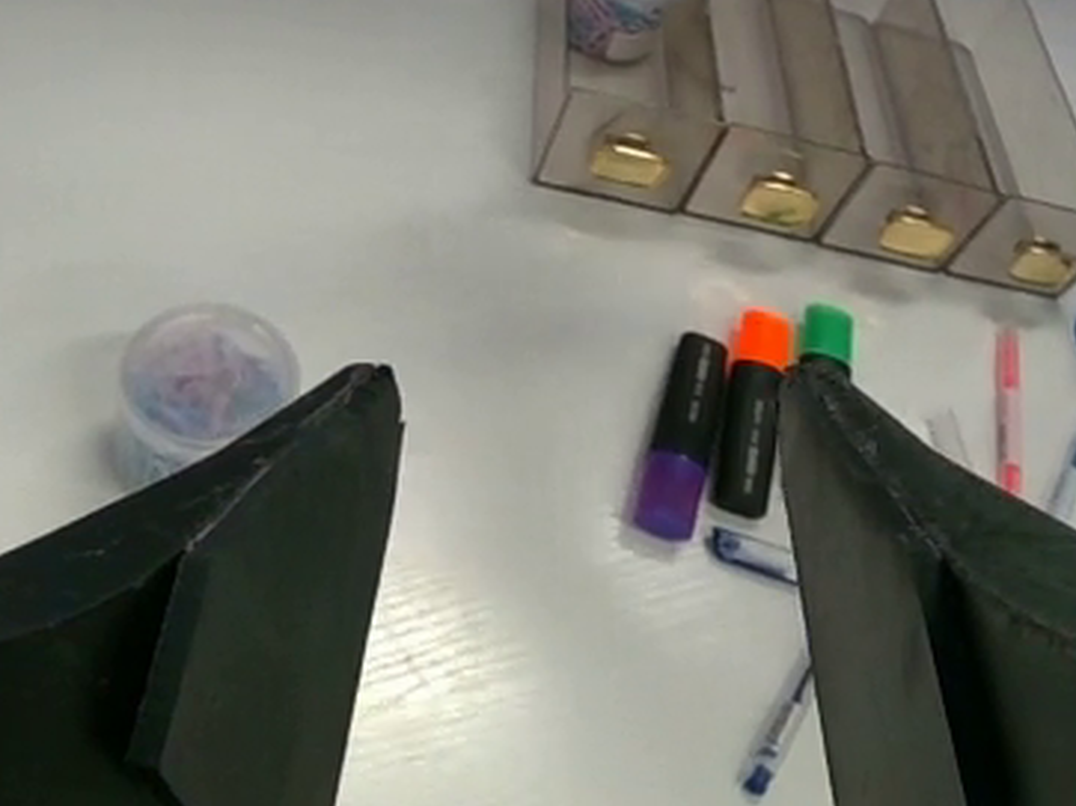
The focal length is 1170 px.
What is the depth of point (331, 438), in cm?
11.6
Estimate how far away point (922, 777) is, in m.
0.08
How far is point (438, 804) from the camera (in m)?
0.38
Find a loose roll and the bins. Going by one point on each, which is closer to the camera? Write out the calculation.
Loose roll: pixel (206, 376), depth ~ 39.4 cm
Bins: pixel (815, 108), depth ~ 69.4 cm
Compare the depths: 39.4 < 69.4
Answer: loose roll
